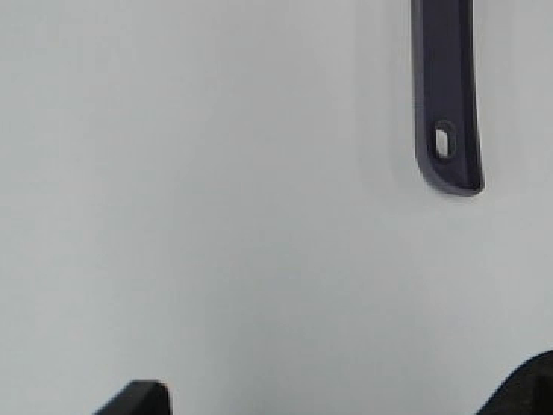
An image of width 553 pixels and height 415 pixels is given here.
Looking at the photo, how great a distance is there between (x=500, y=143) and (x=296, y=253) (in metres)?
0.12

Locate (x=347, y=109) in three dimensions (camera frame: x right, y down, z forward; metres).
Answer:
(0.035, -0.048, 0.368)

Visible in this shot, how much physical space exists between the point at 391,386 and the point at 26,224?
183 mm

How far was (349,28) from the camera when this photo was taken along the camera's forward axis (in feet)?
1.24

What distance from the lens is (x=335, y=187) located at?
1.179 ft

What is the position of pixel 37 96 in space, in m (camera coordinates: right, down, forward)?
(-0.112, -0.052, 0.369)

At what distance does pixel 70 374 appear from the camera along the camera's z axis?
1.119 ft

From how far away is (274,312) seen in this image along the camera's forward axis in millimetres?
346

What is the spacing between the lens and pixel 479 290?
348 mm

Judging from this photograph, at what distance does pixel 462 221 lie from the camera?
0.35m

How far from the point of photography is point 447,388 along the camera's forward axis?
338 millimetres

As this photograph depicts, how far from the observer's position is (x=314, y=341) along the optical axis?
0.34 meters

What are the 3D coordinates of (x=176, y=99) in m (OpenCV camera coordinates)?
(-0.048, -0.052, 0.369)

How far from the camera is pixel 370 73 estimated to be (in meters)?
0.37

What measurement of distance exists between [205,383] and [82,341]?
5.8cm

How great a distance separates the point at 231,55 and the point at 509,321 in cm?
18.7

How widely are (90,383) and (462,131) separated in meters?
0.21

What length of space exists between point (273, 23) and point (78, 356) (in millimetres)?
183
